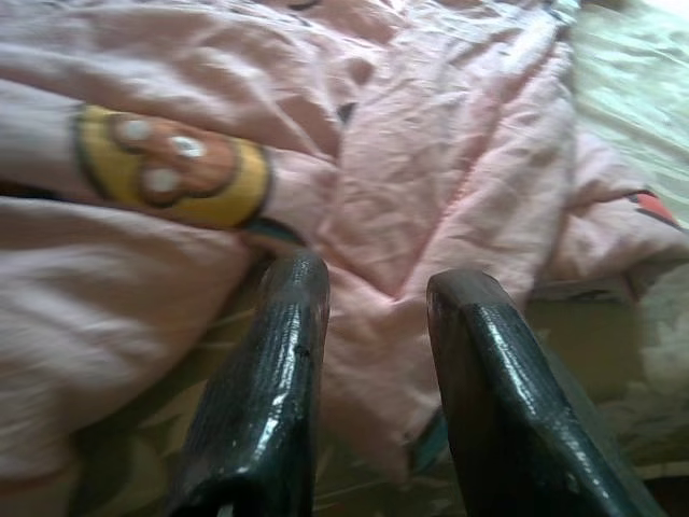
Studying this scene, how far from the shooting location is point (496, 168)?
19.3 cm

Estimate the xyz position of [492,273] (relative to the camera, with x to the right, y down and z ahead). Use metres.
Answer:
(0.056, 0.006, 0.168)

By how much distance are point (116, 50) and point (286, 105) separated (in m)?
0.081

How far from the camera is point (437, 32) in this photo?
262 mm

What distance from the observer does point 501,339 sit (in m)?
0.065

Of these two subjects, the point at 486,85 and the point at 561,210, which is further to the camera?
the point at 486,85

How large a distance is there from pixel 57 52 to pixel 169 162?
85 mm

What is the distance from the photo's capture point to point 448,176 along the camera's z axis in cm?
18.8

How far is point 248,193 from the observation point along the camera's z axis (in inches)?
6.95

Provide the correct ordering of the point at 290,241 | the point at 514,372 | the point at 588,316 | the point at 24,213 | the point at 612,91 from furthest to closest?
the point at 612,91 > the point at 588,316 > the point at 290,241 > the point at 24,213 > the point at 514,372

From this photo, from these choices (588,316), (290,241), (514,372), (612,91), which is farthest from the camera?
(612,91)

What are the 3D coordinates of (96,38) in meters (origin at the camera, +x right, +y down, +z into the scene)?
(-0.116, -0.101, 0.200)

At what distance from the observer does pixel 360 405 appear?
15.4cm

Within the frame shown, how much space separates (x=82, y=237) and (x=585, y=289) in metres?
0.215

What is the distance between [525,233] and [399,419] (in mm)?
92

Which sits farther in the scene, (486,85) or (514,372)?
(486,85)

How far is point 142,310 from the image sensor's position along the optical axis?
0.498ft

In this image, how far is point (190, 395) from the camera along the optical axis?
17.6 centimetres

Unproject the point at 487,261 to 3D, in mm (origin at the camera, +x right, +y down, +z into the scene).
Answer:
(55, 2, 170)

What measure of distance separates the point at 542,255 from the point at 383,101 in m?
0.104

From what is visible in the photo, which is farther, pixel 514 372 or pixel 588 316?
pixel 588 316

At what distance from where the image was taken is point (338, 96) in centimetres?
22.3
